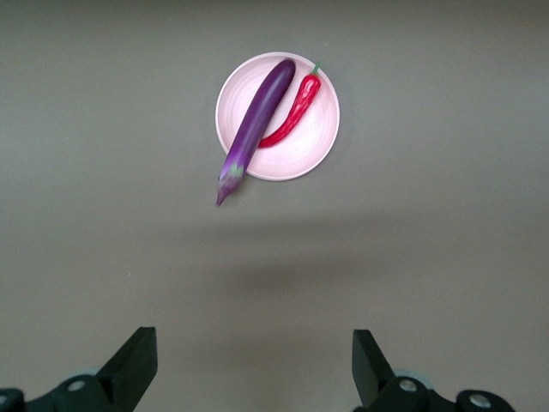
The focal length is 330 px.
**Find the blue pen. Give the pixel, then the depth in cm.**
No blue pen in this image

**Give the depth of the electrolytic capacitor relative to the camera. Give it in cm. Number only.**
Not found

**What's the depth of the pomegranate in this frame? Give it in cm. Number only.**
Can't see any pomegranate

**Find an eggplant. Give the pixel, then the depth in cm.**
(x=258, y=116), 50.3 centimeters

